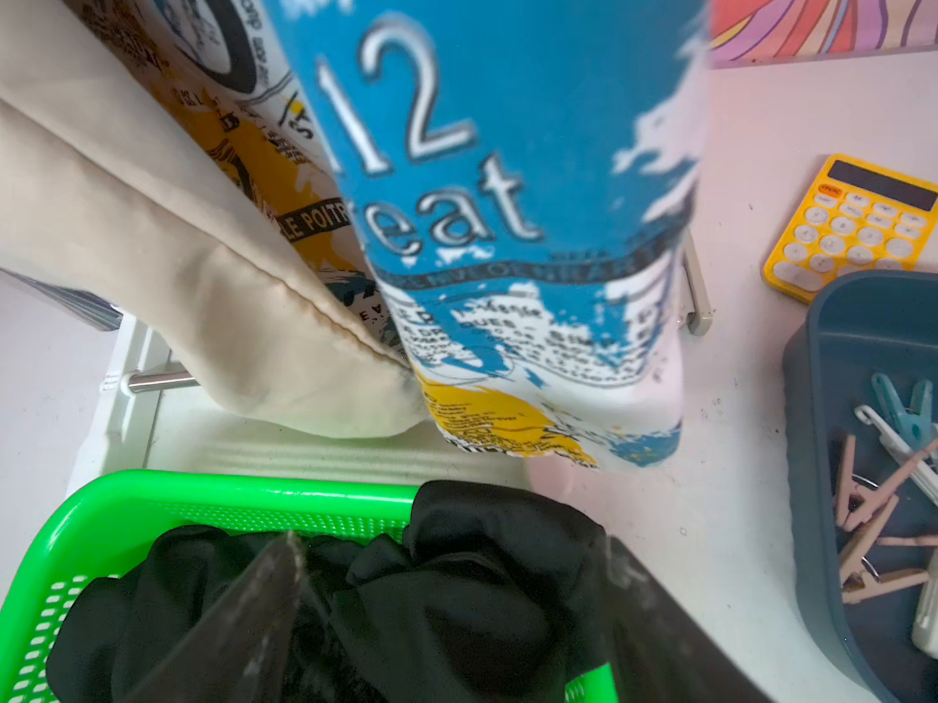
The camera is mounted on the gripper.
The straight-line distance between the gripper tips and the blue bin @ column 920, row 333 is 42 cm.
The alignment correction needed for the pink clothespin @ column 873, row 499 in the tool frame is 28 cm right and 13 cm down.
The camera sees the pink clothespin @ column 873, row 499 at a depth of 28 cm.
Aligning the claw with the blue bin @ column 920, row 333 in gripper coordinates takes 35 cm right and 6 cm down.
